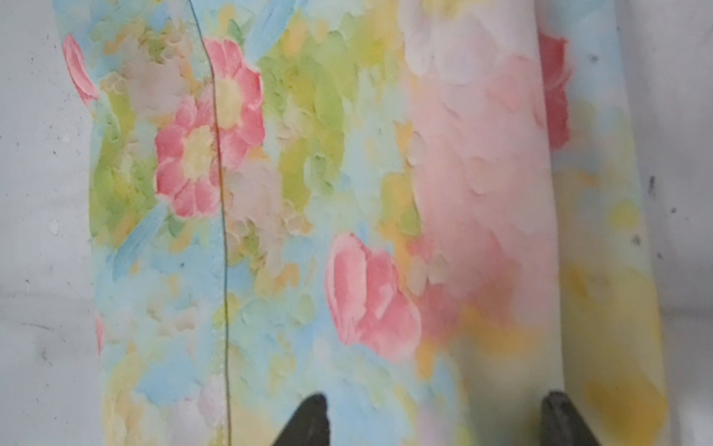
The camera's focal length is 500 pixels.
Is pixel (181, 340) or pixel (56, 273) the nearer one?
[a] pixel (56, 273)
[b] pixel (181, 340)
b
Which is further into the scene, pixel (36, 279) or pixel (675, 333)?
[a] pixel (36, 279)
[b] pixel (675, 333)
a
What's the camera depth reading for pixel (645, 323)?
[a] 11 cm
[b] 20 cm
a
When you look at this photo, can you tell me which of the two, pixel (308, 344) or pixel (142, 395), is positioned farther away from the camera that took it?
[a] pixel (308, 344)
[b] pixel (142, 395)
b
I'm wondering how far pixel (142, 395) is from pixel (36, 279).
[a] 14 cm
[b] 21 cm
a
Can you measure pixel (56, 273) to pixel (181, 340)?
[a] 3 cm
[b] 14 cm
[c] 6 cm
b
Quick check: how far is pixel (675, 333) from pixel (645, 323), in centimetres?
1 cm
